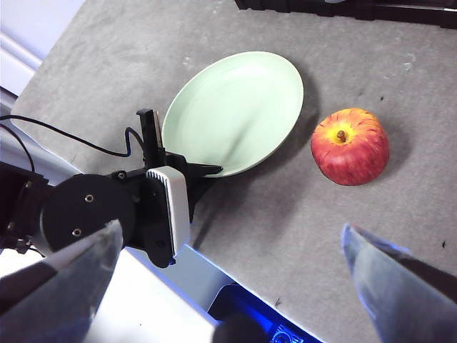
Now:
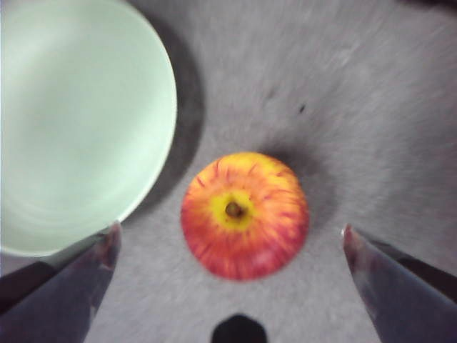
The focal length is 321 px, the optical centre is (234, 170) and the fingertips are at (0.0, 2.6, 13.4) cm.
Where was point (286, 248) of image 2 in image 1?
[373, 147]
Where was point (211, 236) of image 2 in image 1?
[329, 147]
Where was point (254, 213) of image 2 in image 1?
[353, 133]
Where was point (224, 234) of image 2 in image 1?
[337, 146]
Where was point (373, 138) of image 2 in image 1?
[431, 107]
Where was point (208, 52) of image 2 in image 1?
[318, 77]
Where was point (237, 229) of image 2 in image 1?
[344, 143]
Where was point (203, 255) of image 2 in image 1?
[325, 157]
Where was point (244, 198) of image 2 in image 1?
[347, 127]
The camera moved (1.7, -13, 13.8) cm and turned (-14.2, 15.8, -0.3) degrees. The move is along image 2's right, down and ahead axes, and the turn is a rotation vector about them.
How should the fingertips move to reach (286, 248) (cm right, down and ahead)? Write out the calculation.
Match in image 1: (373, 147)
Lens distortion: small
With the camera's turn undone = (373, 147) rotated by (14.2, -15.8, 0.3) degrees = (281, 69)
Disparity in y = 69 − 248 = -179 px
Pixels from centre = 69 − 170 = -101 px
Depth = (focal length × move down − pixels from centre × move ahead) ÷ disparity = (321 × (-13) − (-101) × 13.8) ÷ (-179) = (-4173 − (-1393.8)) ÷ (-179) = -2779.2 ÷ (-179) = 15.5 cm
Right of the camera = (x − centre x) × depth ÷ focal length = (286 − 234) × 15.5 ÷ 321 = 2.5 cm
Down from the camera = (y − centre y) × depth ÷ focal length = (248 − 170) × 15.5 ÷ 321 = 3.8 cm
Offset = (right, down, depth) − fingertips = (2.5, 3.8, 15.5) − (0.0, 2.6, 13.4) = (2.5, 1.2, 2.1) cm
Would the fingertips close on that exact spot? no
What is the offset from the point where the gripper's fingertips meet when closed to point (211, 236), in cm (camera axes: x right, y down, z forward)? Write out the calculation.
Match in image 1: (329, 147)
Lens distortion: small
With the camera's turn undone = (329, 147) rotated by (14.2, -15.8, 0.3) degrees = (240, 66)
Disparity in y = 66 − 236 = -170 px
Pixels from centre = 66 − 170 = -104 px
Depth = (focal length × move down − pixels from centre × move ahead) ÷ disparity = (321 × (-13) − (-104) × 13.8) ÷ (-170) = (-4173 − (-1435.2)) ÷ (-170) = -2737.8 ÷ (-170) = 16.1 cm
Right of the camera = (x − centre x) × depth ÷ focal length = (211 − 234) × 16.1 ÷ 321 = -1.2 cm
Down from the camera = (y − centre y) × depth ÷ focal length = (236 − 170) × 16.1 ÷ 321 = 3.3 cm
Offset = (right, down, depth) − fingertips = (-1.2, 3.3, 16.1) − (0.0, 2.6, 13.4) = (-1.2, 0.7, 2.7) cm
Would the fingertips close on that exact spot? no
